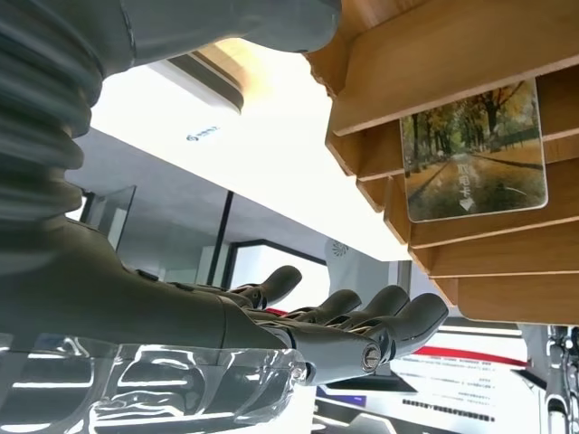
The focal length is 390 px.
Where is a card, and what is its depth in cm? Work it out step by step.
Pixel: (471, 144)
Opposite edges: (404, 159), (541, 143)
Size in pixels = sqrt((541 - 404)**2 + (159 - 143)**2) = 138 px
Physical size ~ 5.0 cm
Distance = focal length * physical size / size in pixels = 390 * 5.0 / 138 = 14.1 cm
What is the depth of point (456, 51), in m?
0.130
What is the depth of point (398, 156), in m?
0.163
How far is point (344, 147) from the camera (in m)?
0.166
